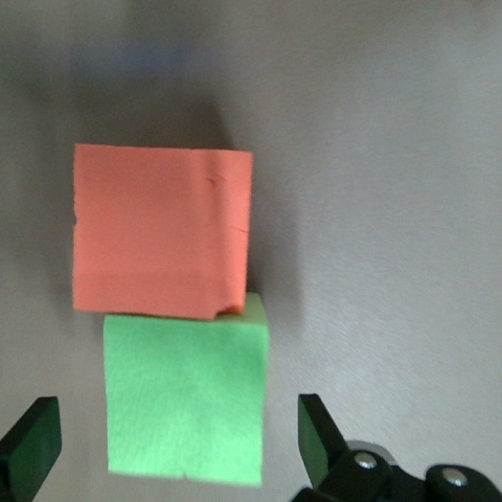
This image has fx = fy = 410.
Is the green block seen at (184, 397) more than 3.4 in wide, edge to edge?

No.

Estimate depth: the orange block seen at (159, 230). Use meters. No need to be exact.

Approximately 0.14 m.

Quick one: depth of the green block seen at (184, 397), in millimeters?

Approximately 147 mm.

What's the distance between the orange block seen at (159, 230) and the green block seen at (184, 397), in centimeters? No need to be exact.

Approximately 6 cm.

